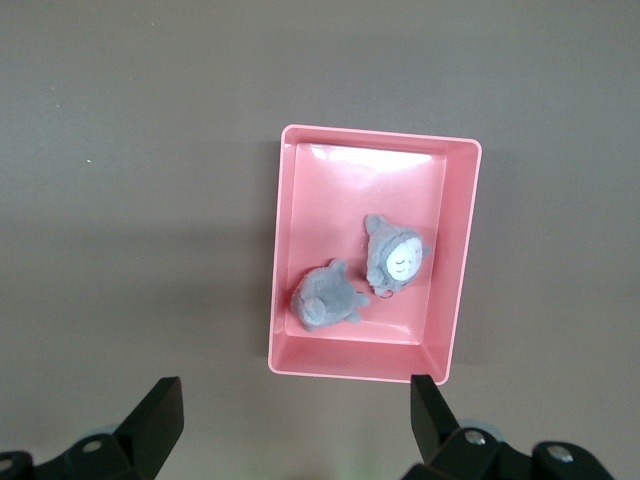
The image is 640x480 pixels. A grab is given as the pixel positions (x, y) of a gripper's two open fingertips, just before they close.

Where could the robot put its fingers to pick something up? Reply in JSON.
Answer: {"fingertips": [[361, 258], [425, 261]]}

